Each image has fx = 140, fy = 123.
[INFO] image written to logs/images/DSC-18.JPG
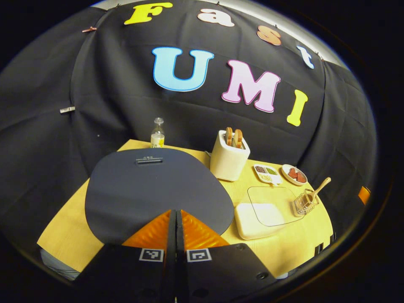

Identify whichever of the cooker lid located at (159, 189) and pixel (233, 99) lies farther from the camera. pixel (233, 99)
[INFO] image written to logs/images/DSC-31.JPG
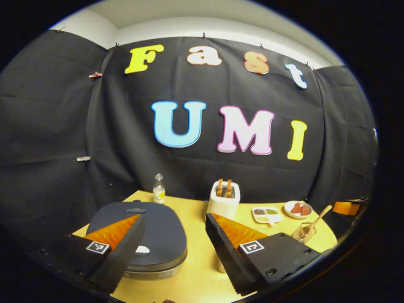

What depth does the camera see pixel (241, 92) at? 73.0 centimetres
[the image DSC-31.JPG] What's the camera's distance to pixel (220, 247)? 8.3 centimetres
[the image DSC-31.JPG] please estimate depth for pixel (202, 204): 68.6 centimetres
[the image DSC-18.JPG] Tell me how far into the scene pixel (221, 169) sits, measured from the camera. 52.3 centimetres
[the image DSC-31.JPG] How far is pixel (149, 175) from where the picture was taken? 75.7 centimetres
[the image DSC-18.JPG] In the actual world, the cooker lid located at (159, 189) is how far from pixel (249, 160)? 69.4 centimetres
